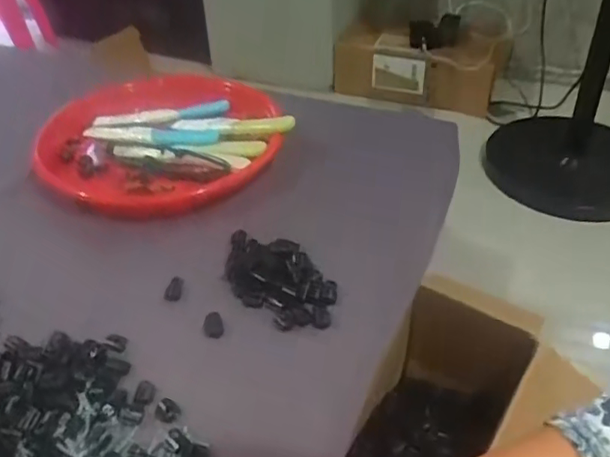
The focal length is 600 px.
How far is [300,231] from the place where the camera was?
98.6 cm

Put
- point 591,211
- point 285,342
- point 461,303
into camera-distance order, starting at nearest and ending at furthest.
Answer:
point 285,342 → point 461,303 → point 591,211

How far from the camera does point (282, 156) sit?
0.866m

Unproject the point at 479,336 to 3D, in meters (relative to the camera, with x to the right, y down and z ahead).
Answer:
(0.263, 0.163, 0.901)

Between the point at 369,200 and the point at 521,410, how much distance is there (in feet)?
1.212

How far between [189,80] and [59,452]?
19.93 inches

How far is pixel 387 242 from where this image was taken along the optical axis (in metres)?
1.010

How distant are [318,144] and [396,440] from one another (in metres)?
0.449

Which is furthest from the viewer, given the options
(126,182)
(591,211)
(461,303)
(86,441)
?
(591,211)

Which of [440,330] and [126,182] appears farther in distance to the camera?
[440,330]

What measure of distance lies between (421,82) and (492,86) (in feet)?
0.747

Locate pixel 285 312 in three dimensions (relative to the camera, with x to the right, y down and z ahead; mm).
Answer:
(-16, 66, 468)

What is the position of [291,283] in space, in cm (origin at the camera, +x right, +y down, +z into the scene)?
(-1.1, 4.4, 48.1)

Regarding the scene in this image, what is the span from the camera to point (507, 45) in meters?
2.083

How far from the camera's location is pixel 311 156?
2.831 ft

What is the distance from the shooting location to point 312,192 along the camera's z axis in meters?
0.927

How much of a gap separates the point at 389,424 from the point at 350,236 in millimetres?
303

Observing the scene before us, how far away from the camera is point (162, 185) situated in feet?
1.998

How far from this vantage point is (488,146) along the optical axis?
1.846 m

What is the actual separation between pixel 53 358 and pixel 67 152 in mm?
305

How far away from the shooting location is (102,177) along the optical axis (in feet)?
2.025

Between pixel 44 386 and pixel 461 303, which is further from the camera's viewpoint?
pixel 461 303
